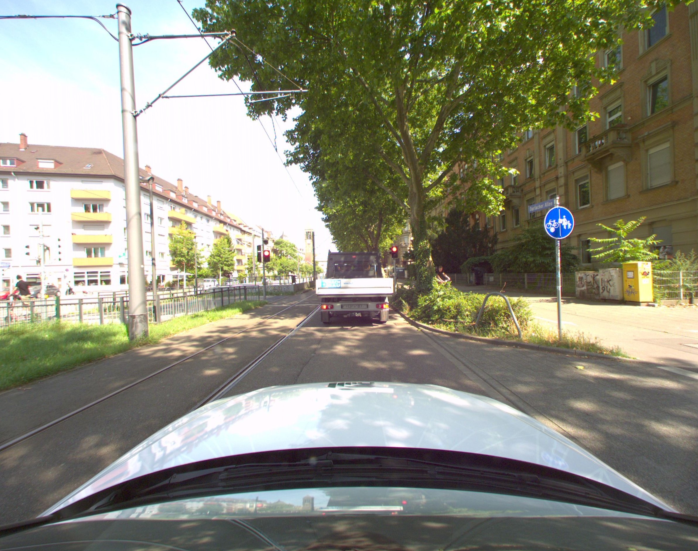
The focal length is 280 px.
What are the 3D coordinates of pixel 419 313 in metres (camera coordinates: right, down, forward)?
(2.11, 1.13, 8.49)

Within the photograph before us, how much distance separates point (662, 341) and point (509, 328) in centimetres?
248

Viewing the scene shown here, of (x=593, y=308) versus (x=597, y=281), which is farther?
(x=597, y=281)

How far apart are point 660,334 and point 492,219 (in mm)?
27023

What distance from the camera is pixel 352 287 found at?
774 centimetres

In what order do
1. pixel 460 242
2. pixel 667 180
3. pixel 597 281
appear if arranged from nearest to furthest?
pixel 597 281 → pixel 667 180 → pixel 460 242

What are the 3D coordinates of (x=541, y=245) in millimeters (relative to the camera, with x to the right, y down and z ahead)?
(9609, -1475, 14270)

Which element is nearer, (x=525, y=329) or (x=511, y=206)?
(x=525, y=329)

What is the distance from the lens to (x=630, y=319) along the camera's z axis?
23.8 feet

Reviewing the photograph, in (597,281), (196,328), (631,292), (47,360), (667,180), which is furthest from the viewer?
(667,180)

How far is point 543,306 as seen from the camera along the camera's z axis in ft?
32.7

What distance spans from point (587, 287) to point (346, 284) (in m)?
9.58

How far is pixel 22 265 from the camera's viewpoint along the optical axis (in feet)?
116

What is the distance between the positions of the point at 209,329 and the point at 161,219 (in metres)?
49.2

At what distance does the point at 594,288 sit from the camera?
1049cm

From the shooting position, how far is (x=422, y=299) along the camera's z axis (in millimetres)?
9065

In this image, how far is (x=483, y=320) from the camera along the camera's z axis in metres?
6.68

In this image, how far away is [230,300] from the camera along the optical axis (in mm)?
13922

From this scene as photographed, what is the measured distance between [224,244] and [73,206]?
19.2 m

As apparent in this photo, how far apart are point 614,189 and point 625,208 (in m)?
1.53

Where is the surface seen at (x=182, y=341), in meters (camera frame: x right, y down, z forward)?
(-3.98, 1.56, 6.78)

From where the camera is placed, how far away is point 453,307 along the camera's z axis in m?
7.55

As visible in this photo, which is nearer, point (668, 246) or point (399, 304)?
point (399, 304)
